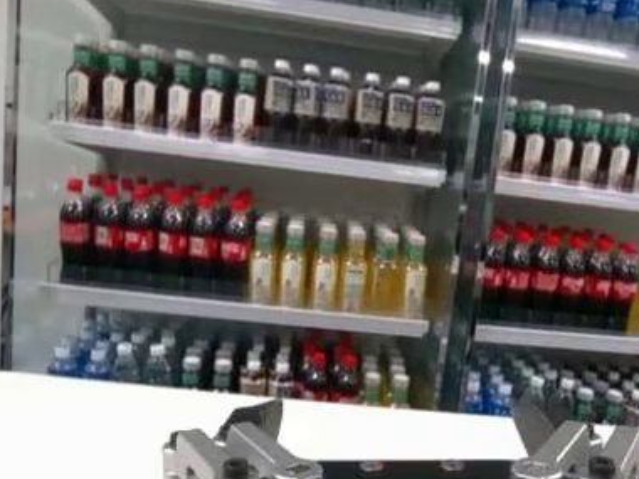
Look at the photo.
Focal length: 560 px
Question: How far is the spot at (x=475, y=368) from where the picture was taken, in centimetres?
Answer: 147.6 cm.

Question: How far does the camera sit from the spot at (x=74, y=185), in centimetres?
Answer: 130.2 cm.

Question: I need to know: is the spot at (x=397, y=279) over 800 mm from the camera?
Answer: Yes.

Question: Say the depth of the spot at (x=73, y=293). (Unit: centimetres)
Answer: 128.1 cm.

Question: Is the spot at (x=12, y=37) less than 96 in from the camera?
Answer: Yes.

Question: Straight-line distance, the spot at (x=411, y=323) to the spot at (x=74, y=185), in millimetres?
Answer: 825 mm.

